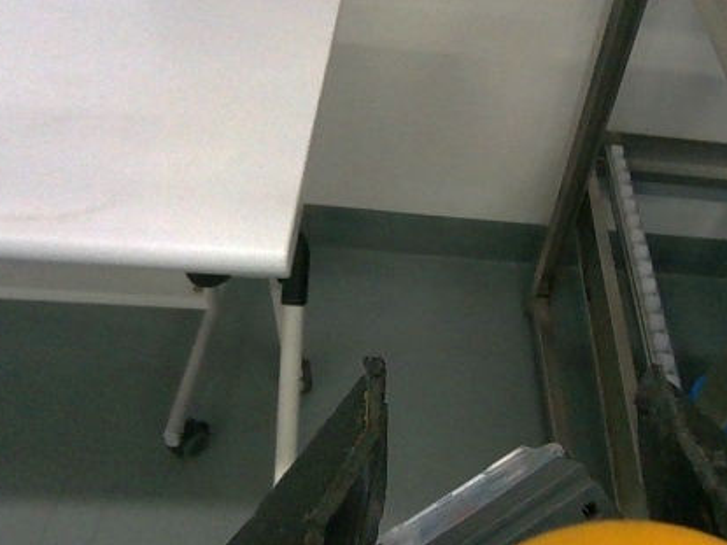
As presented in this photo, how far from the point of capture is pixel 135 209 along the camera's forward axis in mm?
527

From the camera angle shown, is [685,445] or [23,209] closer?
[685,445]

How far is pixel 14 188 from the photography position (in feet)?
1.762

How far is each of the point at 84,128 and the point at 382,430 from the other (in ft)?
1.873

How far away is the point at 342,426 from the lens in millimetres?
86

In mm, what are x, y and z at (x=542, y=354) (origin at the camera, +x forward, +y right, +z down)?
(1284, 333, 155)

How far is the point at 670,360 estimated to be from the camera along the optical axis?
1020 mm

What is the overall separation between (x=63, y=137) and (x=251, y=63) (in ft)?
0.621

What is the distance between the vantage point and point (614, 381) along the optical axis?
1012 mm

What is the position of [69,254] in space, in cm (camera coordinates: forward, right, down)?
(50.1, -19.7, -1.2)

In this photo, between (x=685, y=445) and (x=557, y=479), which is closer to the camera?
(x=685, y=445)

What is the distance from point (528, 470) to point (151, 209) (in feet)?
1.524

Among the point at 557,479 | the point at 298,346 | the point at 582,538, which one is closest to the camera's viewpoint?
the point at 582,538

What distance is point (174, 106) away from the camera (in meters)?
0.626

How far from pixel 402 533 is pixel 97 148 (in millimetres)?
543

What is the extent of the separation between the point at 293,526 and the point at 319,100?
60.4 centimetres

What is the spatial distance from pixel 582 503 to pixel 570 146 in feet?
3.689

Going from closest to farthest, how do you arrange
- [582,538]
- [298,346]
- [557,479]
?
1. [582,538]
2. [557,479]
3. [298,346]

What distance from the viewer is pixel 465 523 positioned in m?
0.097

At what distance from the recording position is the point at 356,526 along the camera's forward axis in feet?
0.265

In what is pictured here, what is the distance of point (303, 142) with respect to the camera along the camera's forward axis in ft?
1.954

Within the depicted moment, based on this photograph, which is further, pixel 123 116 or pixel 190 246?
pixel 123 116

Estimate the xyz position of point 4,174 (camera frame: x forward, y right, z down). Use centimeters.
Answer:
(54.8, -26.2, -7.3)
